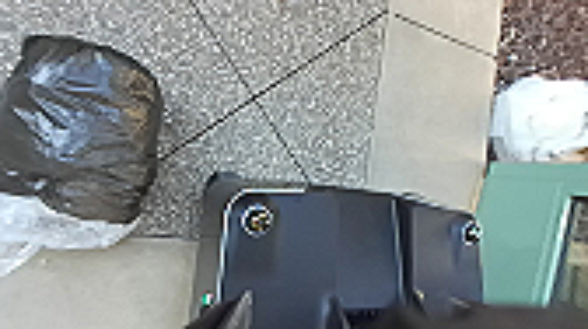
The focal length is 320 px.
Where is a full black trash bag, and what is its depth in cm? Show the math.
Position in the image: (82, 127)
Edge pixels: (57, 212), (103, 46)
Size in pixels = sqrt((103 - 57)^2 + (212 - 46)^2) = 172 px
Real size ≈ 31.8 cm
Depth = focal length * real size / size in pixels = 320 * 31.8 / 172 = 59.2 cm
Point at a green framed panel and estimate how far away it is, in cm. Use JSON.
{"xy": [526, 229], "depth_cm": 106.0}
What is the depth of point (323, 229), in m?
0.670
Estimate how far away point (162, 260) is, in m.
0.787
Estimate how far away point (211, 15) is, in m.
0.834
